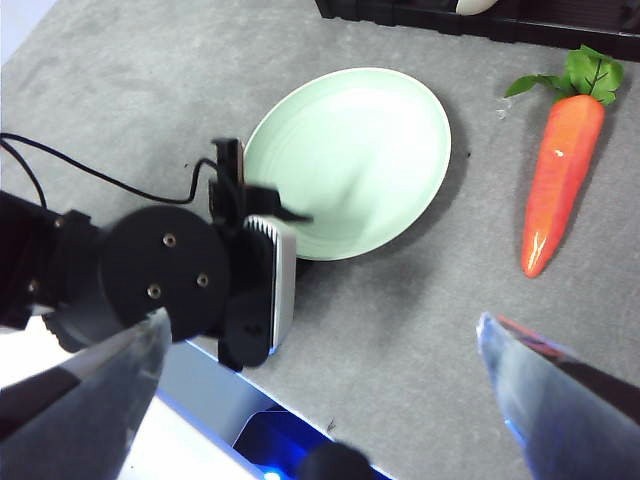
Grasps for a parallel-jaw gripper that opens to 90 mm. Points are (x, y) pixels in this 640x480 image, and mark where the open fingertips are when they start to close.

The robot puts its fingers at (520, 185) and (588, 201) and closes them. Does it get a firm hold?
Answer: Yes

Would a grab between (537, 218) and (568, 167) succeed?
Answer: No

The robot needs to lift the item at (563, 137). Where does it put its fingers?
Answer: [[516, 186], [592, 202]]

